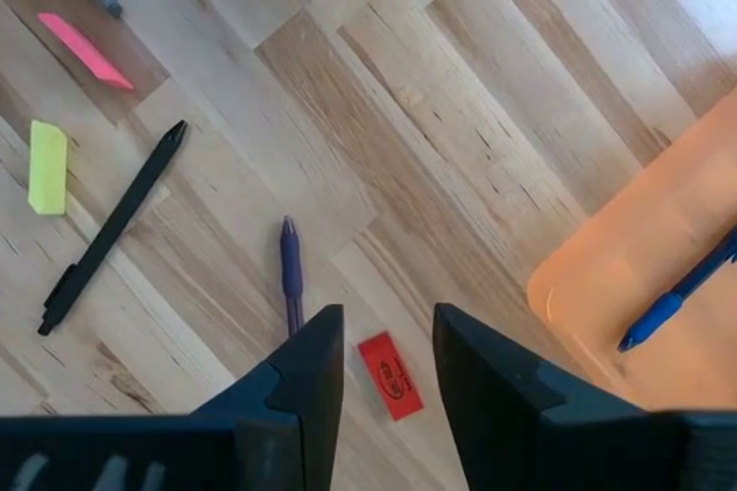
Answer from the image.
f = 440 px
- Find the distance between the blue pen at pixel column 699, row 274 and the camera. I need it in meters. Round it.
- 0.26 m
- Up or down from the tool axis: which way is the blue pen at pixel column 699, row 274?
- down
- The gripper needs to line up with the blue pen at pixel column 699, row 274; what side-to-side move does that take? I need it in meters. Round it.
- 0.20 m to the right
